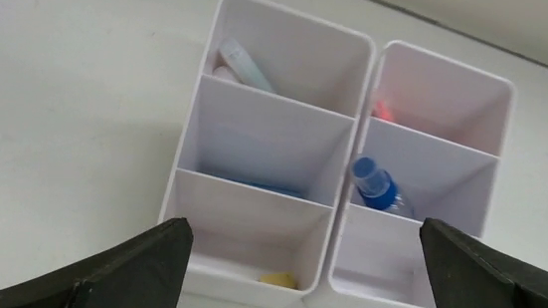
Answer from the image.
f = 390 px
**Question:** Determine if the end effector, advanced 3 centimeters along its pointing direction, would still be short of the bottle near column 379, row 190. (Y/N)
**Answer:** Y.

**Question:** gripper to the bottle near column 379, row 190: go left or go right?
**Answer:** Right for the bottle near column 379, row 190.

